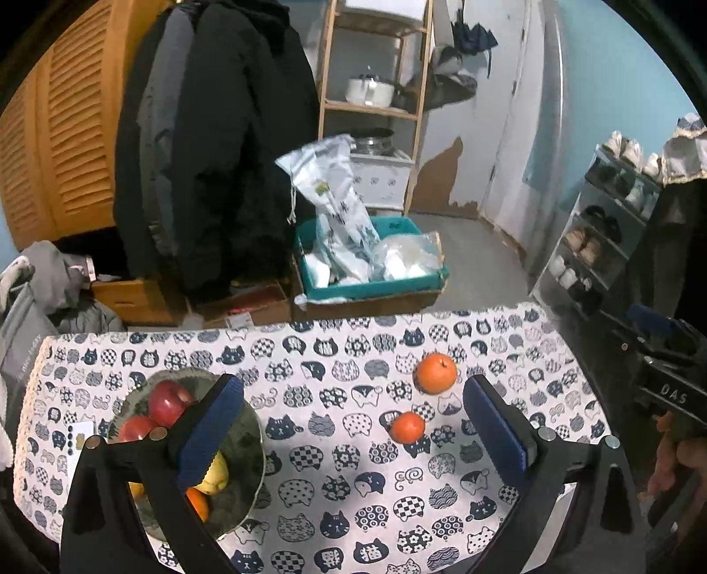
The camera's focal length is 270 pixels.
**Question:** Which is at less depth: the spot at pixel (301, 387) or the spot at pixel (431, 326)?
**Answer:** The spot at pixel (301, 387).

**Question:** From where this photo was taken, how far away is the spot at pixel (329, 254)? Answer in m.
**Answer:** 0.628 m.

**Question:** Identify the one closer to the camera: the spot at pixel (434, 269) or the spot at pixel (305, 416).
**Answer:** The spot at pixel (305, 416).

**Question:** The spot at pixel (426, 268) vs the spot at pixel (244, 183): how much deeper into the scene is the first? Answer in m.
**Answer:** 0.090 m.

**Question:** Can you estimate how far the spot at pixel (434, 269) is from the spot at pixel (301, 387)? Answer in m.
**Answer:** 0.439 m.

